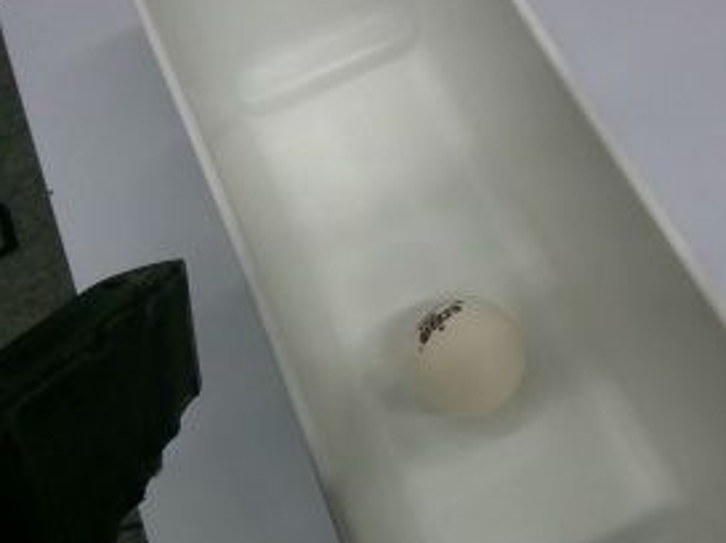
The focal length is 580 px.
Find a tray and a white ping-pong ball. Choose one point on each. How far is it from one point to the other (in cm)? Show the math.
Tray: at (605, 184), depth ≈ 15.1 cm
White ping-pong ball: at (469, 355), depth ≈ 18.4 cm
Difference across the image ≈ 6.0 cm
Depth difference = 18.4 − 15.1 = 3.3 cm
Distance = √(difference across the image² + depth difference²) = √(6.0² + 3.3²) = 6.8 cm
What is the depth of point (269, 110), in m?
0.254
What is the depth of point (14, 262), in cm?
100.6
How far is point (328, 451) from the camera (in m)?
0.125
